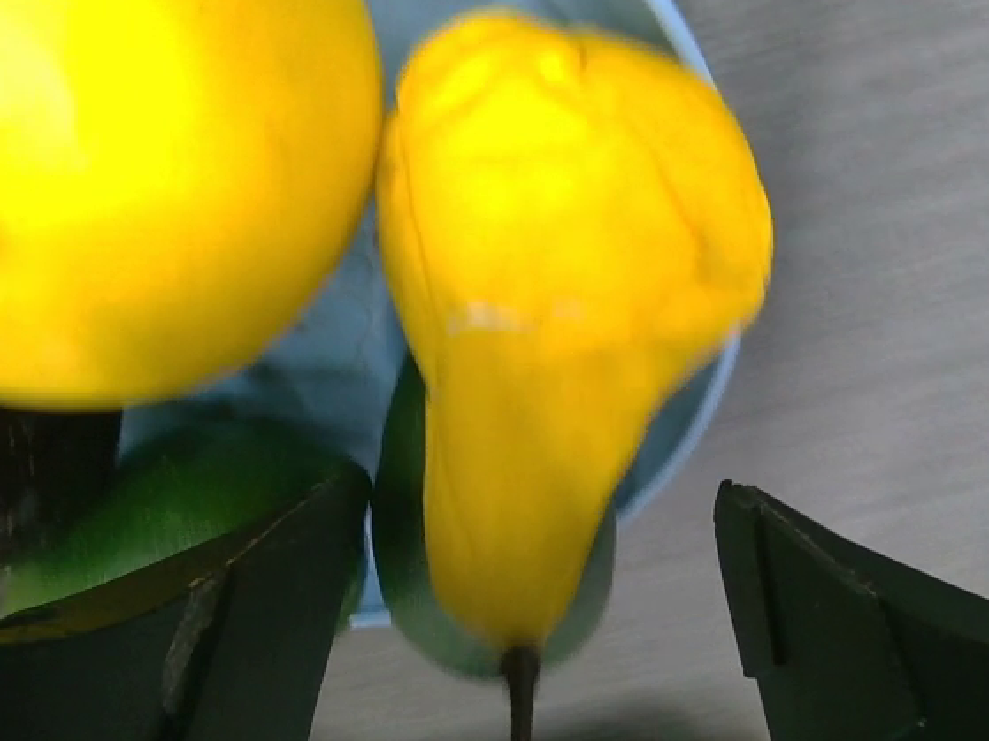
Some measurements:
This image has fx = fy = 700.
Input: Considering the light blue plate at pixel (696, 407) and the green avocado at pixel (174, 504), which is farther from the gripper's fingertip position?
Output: the green avocado
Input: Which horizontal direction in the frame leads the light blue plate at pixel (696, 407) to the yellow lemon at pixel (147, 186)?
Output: left
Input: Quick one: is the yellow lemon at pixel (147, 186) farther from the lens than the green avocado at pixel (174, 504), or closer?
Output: closer
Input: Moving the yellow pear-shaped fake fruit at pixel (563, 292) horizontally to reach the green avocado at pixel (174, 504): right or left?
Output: left
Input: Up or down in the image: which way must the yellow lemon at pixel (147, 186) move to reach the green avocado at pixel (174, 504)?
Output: down
